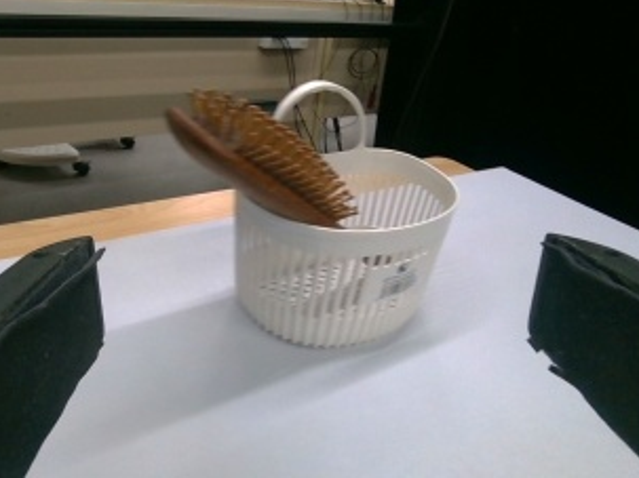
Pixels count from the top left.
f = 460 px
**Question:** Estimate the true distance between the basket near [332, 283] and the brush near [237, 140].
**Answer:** Best guess: 107 millimetres.

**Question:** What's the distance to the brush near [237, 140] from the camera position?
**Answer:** That's 231 millimetres.

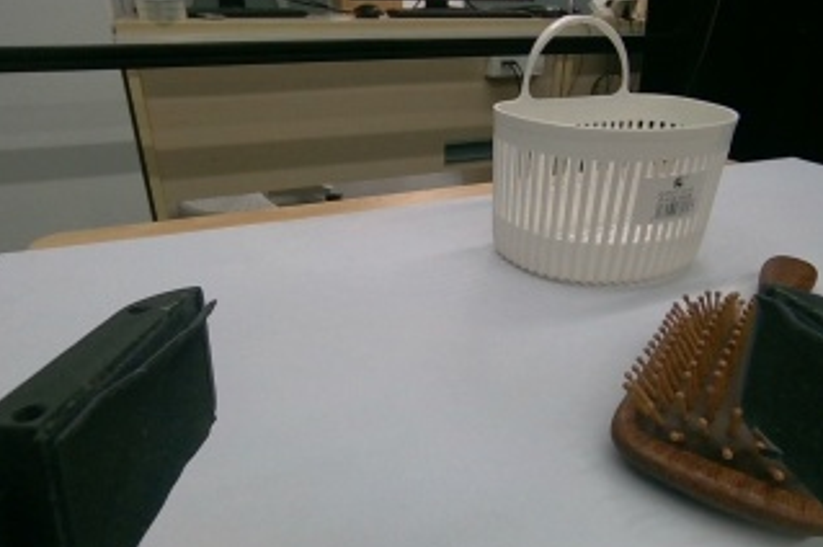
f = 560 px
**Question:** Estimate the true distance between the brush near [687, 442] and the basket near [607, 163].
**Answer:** Best guess: 168 millimetres.

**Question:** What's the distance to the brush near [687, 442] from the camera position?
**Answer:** That's 201 millimetres.

